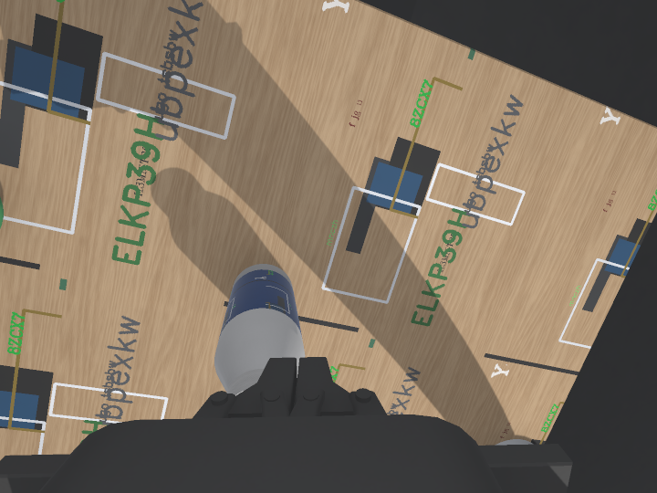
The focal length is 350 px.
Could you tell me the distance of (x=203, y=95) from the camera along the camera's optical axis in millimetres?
246

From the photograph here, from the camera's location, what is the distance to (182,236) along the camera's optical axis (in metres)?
0.268

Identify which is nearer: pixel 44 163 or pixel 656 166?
pixel 44 163

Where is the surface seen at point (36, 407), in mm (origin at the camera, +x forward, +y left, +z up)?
(282, 234, -129)

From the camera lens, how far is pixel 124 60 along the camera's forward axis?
234 mm

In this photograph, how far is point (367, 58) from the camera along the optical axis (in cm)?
25.8

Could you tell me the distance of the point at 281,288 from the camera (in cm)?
24.2

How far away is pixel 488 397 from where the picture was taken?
357 millimetres

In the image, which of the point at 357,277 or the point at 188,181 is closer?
the point at 188,181

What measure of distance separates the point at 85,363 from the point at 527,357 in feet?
1.313

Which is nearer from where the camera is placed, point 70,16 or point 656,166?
point 70,16

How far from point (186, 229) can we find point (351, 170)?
0.135 meters

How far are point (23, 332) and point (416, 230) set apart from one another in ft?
1.040

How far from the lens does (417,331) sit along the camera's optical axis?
12.74 inches

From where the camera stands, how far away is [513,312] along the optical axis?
13.23 inches

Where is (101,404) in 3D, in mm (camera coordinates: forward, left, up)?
(291, 187, -131)

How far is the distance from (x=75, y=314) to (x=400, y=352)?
270mm
